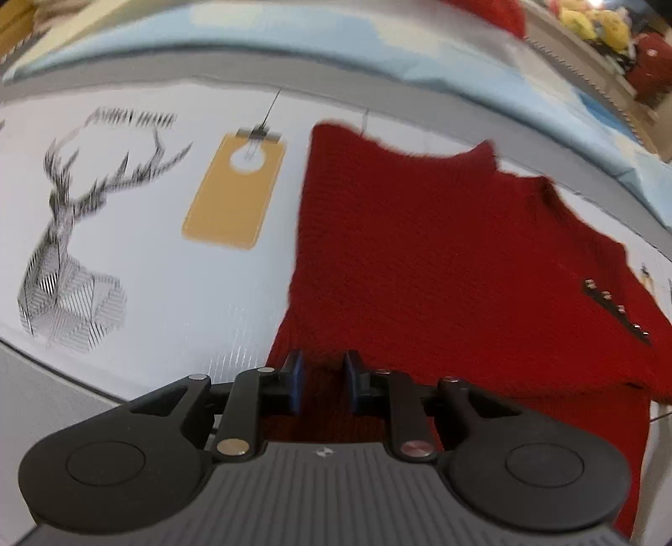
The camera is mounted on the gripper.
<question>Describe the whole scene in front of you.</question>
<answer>A dark red garment with a few buttons lies folded on a pale surface printed with a line-drawn deer head and a yellow tag. Black gripper fingers reach in from the bottom of the view. Behind the surface there is a light blue and cream cloth, with some yellow and red items in the top right corner.</answer>
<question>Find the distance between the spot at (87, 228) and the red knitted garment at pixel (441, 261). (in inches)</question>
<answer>11.2in</answer>
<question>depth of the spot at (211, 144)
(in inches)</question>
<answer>10.0in</answer>
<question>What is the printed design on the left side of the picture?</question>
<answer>It is a line drawing of a deer's head with antlers.</answer>
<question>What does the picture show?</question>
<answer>It shows your black gripper in front of a folded red garment lying on a pale printed surface.</answer>
